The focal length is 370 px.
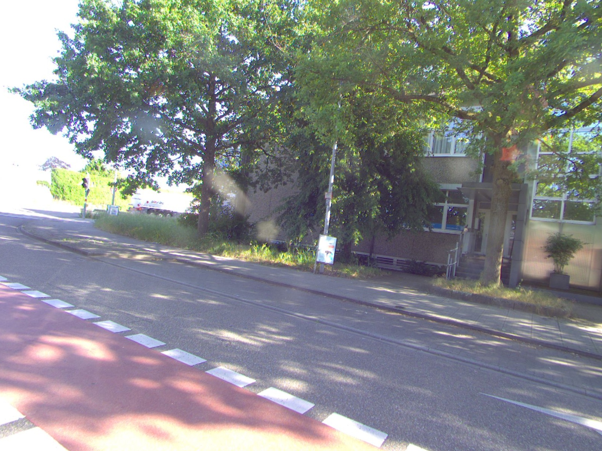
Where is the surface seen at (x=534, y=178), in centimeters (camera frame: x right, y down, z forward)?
(891, -172, 1398)

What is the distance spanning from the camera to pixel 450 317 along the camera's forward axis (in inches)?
309

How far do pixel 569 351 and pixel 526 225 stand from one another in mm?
9928

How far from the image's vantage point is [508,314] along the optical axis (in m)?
8.70

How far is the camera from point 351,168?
1411 cm

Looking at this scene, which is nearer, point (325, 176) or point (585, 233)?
point (325, 176)

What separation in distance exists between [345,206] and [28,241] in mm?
11389

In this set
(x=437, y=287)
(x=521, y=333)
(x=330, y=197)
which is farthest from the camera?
(x=330, y=197)

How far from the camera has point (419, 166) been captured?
47.4 ft

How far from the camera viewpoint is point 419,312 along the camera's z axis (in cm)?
800

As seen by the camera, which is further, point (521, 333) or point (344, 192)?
point (344, 192)

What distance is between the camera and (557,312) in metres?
8.72

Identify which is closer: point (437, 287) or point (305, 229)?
point (437, 287)

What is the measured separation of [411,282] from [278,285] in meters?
5.55

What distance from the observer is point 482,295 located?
386 inches

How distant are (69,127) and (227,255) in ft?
25.8

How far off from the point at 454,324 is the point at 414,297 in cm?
217

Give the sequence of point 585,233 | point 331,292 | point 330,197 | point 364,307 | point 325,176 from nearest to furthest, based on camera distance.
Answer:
point 364,307
point 331,292
point 330,197
point 325,176
point 585,233

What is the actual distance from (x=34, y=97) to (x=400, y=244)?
55.7 feet

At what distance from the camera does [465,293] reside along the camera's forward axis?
385 inches

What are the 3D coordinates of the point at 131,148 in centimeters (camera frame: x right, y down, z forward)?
(-936, -410, 2088)

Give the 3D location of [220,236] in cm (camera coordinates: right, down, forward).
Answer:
(-380, 52, 1768)

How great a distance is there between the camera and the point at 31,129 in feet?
47.1
